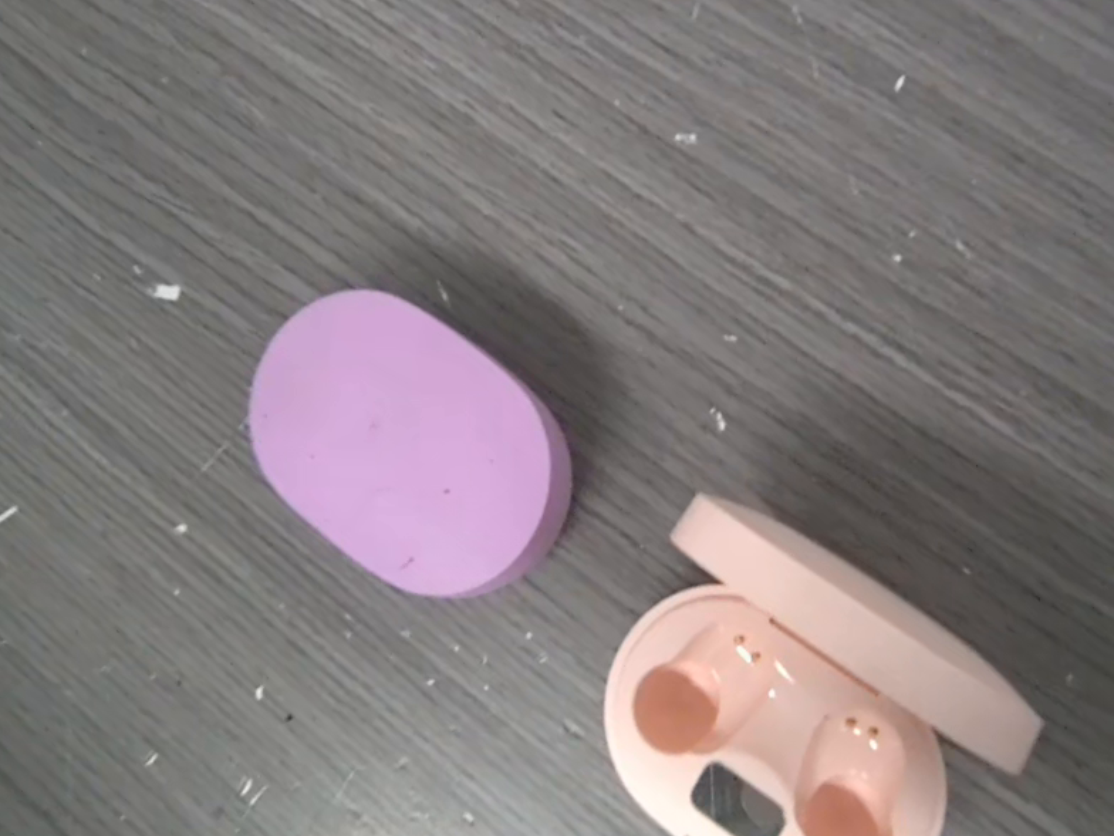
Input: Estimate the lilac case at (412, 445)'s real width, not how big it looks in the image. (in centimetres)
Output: Maybe 4.0 cm.
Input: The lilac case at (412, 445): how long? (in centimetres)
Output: around 6.1 cm
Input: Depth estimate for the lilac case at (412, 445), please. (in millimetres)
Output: The depth is 164 mm.
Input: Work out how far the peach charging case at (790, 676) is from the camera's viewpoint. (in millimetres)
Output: I'd estimate 159 mm.
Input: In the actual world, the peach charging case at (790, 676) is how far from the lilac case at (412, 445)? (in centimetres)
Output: Best guess: 7.4 cm.
